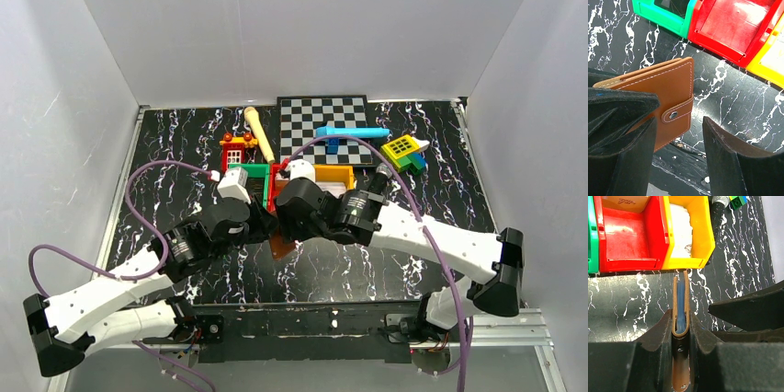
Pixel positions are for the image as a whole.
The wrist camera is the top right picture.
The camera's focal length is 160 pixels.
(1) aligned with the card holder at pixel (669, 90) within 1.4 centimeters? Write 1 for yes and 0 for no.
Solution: 0
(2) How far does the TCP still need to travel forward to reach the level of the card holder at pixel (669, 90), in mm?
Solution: 12
